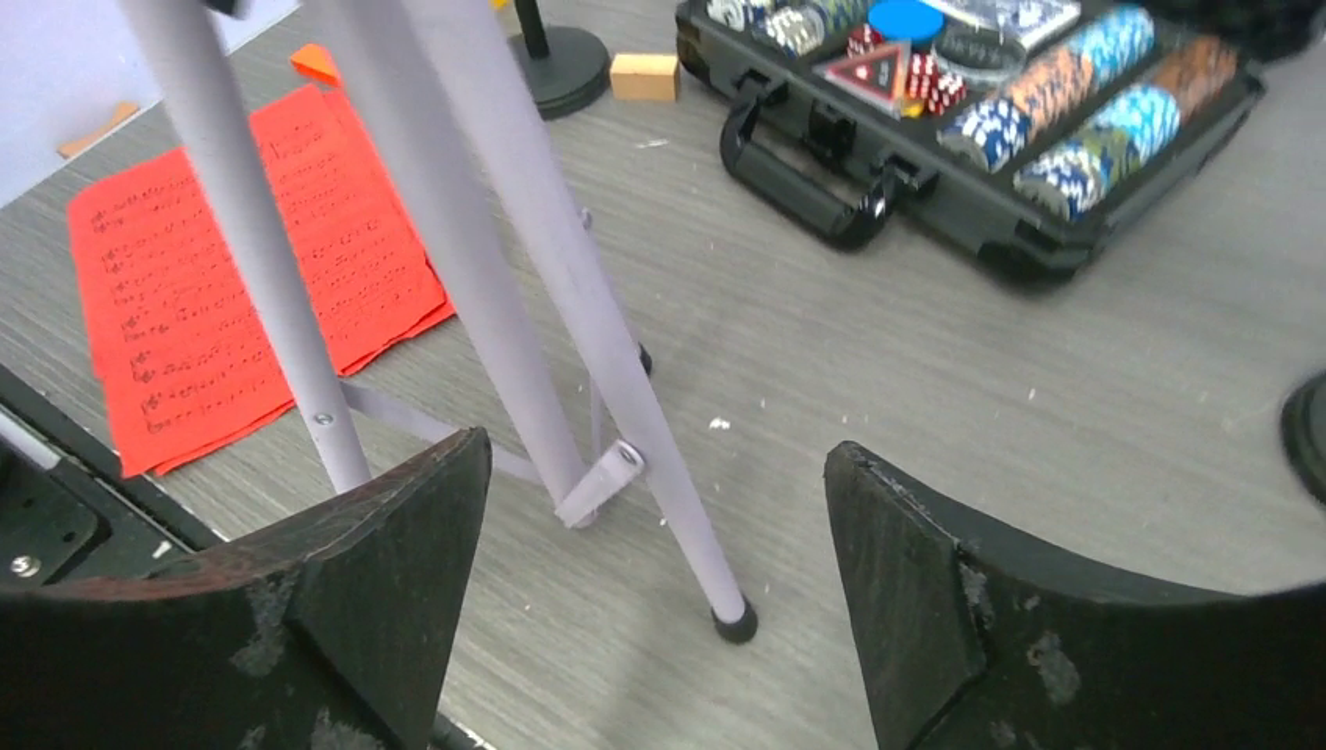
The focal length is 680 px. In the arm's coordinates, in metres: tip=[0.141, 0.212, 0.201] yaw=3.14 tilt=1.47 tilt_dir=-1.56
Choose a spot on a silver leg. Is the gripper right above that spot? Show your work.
Silver leg: pixel (236, 175)
Going straight down, the gripper lands at: (695, 646)
Gap right in the picture ≈ -0.086 m
Gap up in the picture ≈ 0.047 m
Picture right, in the arm's axes = (cos(yaw), sin(yaw)) = (cos(3.14), sin(3.14)) = (-1.000, 0.002)
Picture up, in the arm's axes = (-sin(yaw), cos(yaw)) = (-0.002, -1.000)
Move = gap right × picture right + gap up × picture up = -0.086 × (-1.000, 0.002) + 0.047 × (-0.002, -1.000) = (0.086, -0.047) m
Goal = tip + move = (0.141, 0.212) + (0.086, -0.047) = (0.227, 0.165) m
Length of the move = √(0.086² + (-0.047)²) = 0.098 m
Lined up (within 0.02 m)? 0.098 ≥ 0.02, so no
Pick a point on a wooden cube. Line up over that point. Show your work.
Wooden cube: pixel (646, 74)
Going straight down, the gripper lands at: (695, 646)
Gap right in the picture ≈ -0.028 m
Gap up in the picture ≈ 0.407 m
Picture right, in the arm's axes = (cos(yaw), sin(yaw)) = (cos(3.14), sin(3.14)) = (-1.000, 0.002)
Picture up, in the arm's axes = (-sin(yaw), cos(yaw)) = (-0.002, -1.000)
Move = gap right × picture right + gap up × picture up = -0.028 × (-1.000, 0.002) + 0.407 × (-0.002, -1.000) = (0.027, -0.407) m
Goal = tip + move = (0.141, 0.212) + (0.027, -0.407) = (0.168, -0.195) m
Length of the move = √(0.027² + (-0.407)²) = 0.408 m
Lined up already (within 0.02 m)? 0.408 ≥ 0.02, so no
